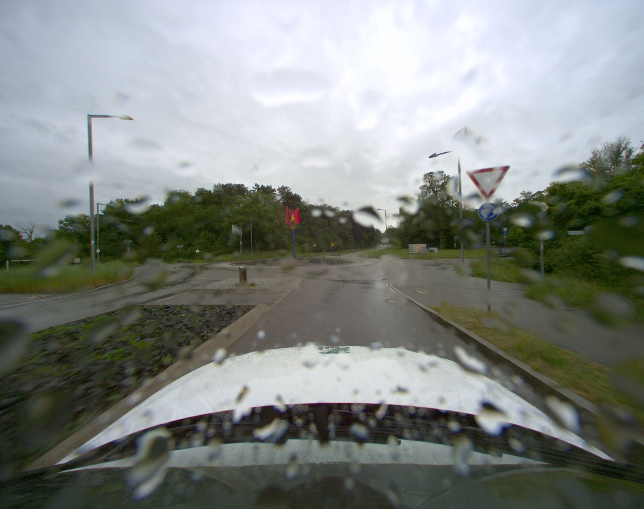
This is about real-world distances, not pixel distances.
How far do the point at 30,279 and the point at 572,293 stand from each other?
20.2m

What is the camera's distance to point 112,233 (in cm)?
5889

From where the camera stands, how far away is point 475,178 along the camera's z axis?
5541 millimetres

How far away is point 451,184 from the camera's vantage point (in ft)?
18.8

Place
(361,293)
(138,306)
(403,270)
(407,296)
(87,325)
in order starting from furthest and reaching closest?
(403,270) → (361,293) → (407,296) → (138,306) → (87,325)

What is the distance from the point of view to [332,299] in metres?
8.11

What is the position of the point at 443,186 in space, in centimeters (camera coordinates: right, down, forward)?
(287, -159, 580)

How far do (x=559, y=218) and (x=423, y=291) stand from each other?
63.6ft

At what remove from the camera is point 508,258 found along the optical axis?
2045 cm

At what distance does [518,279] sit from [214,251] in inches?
1869

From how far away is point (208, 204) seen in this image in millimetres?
68830

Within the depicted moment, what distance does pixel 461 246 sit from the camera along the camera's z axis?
6863 centimetres

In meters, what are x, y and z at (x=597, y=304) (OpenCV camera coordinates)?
(7.35, 1.30, 6.48)

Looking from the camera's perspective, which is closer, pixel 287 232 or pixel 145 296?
pixel 145 296

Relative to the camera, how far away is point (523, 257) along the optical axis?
1966cm

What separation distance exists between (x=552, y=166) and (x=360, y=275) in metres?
11.1

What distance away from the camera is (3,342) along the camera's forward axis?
411 centimetres

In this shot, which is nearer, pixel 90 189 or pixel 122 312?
pixel 122 312

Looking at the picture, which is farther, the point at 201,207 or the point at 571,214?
the point at 201,207

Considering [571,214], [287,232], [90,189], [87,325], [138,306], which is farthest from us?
[287,232]

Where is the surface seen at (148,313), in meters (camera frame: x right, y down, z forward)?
(-3.88, 1.30, 5.64)

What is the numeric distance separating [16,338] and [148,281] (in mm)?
10775

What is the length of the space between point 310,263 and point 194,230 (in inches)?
1811
